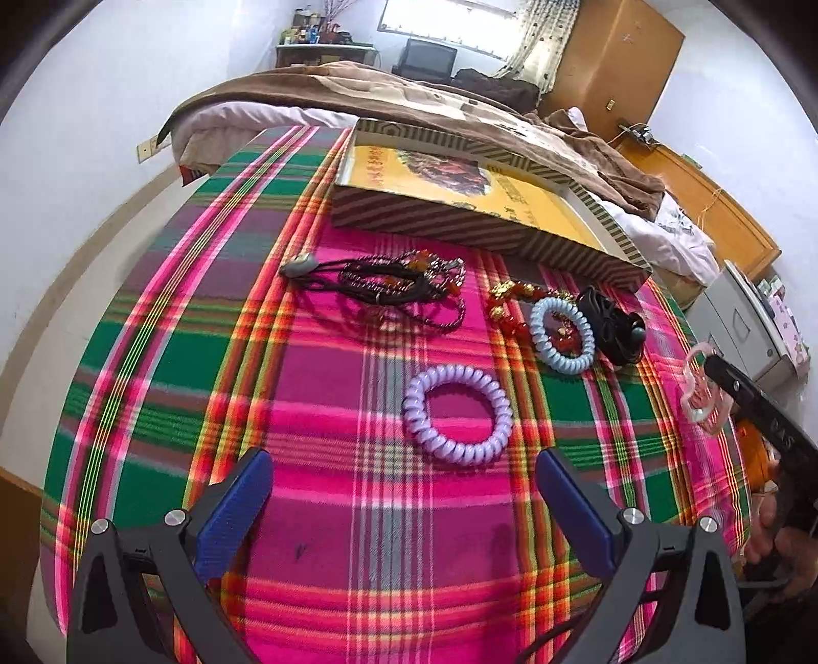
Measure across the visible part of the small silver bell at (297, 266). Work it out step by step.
Actual size ≈ 2.1 cm
Opposite edges: (283, 275), (315, 256)
Apparent size = sqrt((315 - 283)^2 + (275 - 256)^2) = 37 px
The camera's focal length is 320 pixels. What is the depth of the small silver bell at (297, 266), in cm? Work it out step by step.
Distance = focal length * actual size / apparent size = 320 * 2.1 / 37 = 18.2 cm
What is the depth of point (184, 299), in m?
0.148
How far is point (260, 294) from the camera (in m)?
0.162
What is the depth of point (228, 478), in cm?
8.3
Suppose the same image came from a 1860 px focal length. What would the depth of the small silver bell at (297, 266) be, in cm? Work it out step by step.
Distance = focal length * actual size / apparent size = 1860 * 2.1 / 37 = 105.6 cm
